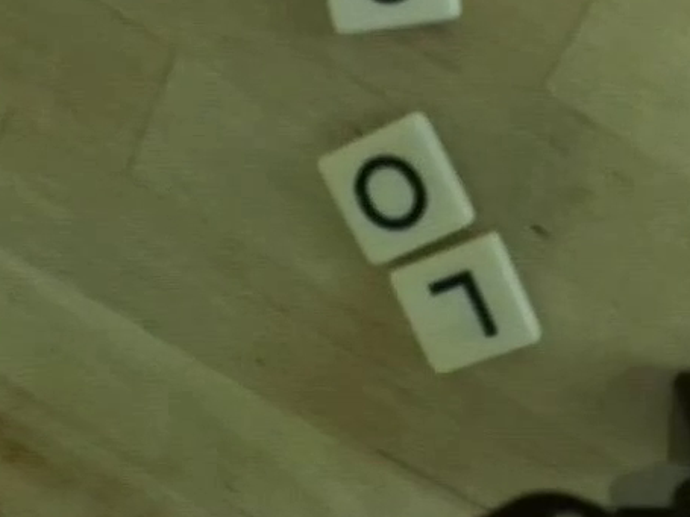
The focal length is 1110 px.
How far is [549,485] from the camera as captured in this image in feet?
0.60

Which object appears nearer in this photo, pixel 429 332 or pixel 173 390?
pixel 429 332

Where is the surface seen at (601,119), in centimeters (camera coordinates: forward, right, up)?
(16.1, 3.8, 2.1)

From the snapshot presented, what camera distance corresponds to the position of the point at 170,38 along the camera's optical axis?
17.8cm

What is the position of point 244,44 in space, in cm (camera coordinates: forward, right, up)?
(17.5, -1.4, 3.2)

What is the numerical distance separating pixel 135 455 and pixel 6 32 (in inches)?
2.92

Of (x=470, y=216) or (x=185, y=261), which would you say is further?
(x=185, y=261)

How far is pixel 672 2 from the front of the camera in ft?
0.50

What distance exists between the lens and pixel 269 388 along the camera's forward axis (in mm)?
193

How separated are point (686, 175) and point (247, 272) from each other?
0.237 feet

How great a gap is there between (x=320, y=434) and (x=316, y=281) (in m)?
0.03

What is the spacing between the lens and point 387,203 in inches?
6.74

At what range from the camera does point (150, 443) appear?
0.667 ft

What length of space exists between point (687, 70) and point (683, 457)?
0.06m

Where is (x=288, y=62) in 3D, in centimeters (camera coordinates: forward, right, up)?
(17.3, -0.8, 2.9)

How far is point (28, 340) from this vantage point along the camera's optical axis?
0.668ft

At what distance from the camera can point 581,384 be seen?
6.90 inches

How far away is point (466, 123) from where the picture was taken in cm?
16.8

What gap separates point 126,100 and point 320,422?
6.1cm

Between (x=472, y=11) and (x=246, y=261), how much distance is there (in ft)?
0.18
